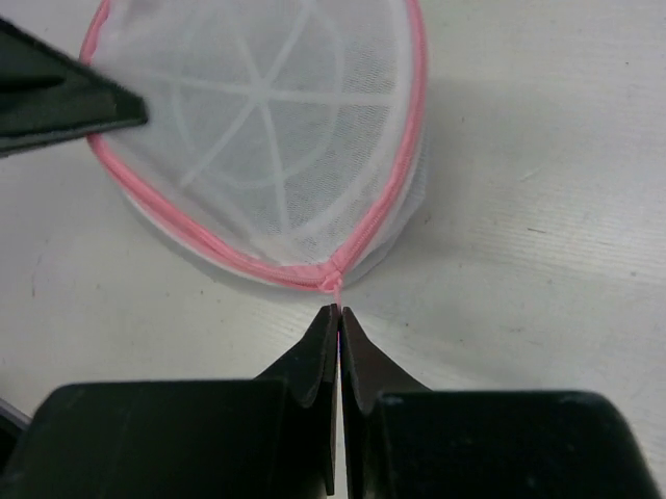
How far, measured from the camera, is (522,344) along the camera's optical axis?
23.0 cm

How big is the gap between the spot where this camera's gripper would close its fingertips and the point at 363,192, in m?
0.04

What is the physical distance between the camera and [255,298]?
30.3 centimetres

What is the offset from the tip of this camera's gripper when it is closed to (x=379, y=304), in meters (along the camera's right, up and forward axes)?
(0.026, -0.013, 0.116)

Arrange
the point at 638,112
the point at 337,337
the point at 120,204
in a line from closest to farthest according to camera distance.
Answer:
the point at 337,337
the point at 638,112
the point at 120,204

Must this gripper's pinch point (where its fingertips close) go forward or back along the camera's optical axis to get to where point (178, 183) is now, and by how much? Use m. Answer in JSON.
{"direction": "forward", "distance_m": 0.035}

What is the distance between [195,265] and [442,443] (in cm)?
32.3

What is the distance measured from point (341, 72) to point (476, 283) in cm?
14.4

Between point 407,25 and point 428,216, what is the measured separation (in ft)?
0.40

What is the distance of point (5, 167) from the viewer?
0.45m

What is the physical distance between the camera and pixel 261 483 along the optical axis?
3.3 cm

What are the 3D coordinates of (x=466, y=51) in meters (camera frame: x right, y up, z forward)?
(0.079, 0.129, 0.255)

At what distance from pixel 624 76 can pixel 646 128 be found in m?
0.03

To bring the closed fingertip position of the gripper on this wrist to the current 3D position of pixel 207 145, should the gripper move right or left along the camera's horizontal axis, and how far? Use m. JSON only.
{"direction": "left", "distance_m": 0.058}

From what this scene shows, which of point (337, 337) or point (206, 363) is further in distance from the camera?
point (206, 363)

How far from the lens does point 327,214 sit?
0.537 feet

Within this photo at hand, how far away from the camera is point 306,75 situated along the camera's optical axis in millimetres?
167

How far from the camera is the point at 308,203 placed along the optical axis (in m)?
0.17

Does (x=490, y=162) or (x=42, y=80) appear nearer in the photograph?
(x=42, y=80)

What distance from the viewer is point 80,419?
33mm

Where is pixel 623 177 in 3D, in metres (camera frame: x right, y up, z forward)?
(0.152, 0.042, 0.217)

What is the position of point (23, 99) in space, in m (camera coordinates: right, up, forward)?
(-0.139, 0.069, 0.176)

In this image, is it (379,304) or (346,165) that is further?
(379,304)

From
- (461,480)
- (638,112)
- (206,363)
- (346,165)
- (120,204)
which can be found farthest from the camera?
(120,204)

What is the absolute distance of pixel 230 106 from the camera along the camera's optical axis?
17.9 cm

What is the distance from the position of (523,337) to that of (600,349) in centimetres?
3.8

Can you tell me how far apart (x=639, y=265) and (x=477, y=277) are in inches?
3.22
